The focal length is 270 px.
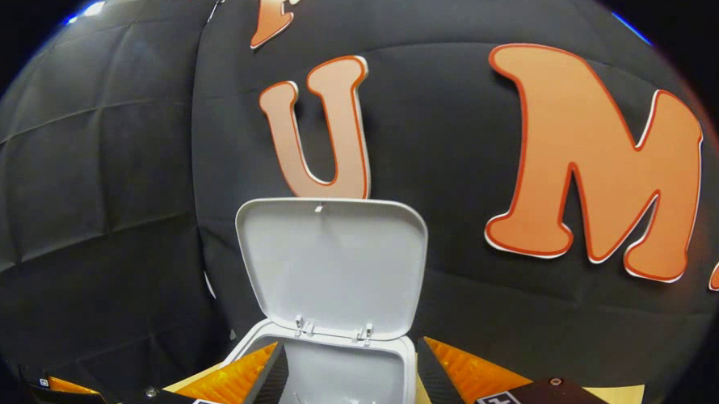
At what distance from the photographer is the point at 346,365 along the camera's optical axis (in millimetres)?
296

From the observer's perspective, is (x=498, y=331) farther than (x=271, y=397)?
Yes

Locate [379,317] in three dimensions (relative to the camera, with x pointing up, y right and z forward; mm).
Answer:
(-156, 26, 283)

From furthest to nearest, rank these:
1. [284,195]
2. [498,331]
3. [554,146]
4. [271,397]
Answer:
[284,195] → [498,331] → [554,146] → [271,397]

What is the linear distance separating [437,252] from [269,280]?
0.250m

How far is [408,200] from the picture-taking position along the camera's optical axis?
391 mm

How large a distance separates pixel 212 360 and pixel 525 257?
40.59 inches

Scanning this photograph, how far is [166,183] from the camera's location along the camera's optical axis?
63.0cm

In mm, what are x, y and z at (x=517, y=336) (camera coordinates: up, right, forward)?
(-242, 274, 324)

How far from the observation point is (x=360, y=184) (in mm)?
426

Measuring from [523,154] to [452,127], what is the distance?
10.3 centimetres

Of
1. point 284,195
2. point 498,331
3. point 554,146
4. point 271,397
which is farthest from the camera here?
point 284,195

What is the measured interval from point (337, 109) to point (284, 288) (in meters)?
0.314

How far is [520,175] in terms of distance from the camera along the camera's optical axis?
0.284m

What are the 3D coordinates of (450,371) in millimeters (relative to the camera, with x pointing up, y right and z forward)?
(-86, 44, 91)

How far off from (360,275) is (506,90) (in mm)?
317

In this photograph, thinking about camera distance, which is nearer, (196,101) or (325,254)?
(325,254)

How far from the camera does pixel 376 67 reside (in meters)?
0.361

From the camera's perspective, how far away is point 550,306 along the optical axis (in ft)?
0.936

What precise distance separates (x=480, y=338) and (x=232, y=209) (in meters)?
0.687

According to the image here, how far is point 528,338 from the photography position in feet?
1.021

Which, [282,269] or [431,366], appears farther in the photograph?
[282,269]

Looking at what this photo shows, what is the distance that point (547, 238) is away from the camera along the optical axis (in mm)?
277
